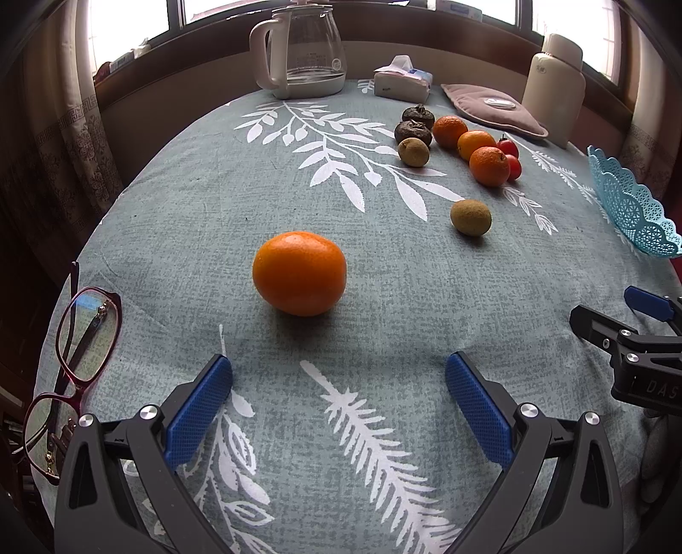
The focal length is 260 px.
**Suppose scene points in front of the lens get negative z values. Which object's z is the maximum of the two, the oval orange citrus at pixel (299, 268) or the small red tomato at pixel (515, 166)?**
the oval orange citrus

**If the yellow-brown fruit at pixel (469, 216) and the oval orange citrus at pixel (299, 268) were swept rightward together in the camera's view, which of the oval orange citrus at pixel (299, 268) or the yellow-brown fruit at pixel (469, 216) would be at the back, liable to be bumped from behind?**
the oval orange citrus

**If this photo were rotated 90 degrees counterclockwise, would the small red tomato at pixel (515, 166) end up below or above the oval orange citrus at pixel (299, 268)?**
above

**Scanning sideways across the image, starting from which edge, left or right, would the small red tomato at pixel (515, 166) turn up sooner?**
right

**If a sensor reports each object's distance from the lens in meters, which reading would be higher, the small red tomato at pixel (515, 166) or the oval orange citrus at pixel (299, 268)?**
the small red tomato

